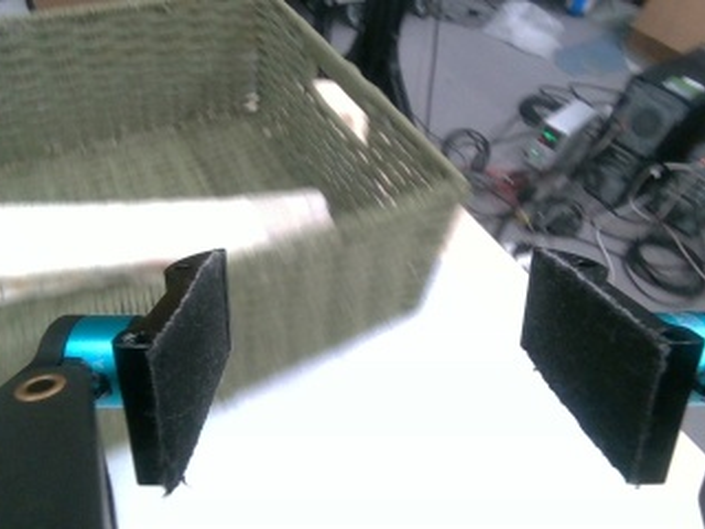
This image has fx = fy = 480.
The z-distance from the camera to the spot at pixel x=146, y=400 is 2.7 inches.
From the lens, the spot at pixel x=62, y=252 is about 12.4 inches away.
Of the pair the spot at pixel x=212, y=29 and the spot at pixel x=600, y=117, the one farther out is the spot at pixel x=600, y=117.
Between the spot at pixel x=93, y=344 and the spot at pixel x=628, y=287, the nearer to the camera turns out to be the spot at pixel x=93, y=344.
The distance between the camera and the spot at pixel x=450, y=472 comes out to 11.1 inches.
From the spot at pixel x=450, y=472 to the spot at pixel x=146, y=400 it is 10.0 inches.
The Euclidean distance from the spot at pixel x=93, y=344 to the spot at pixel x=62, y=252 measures 11.5 inches.
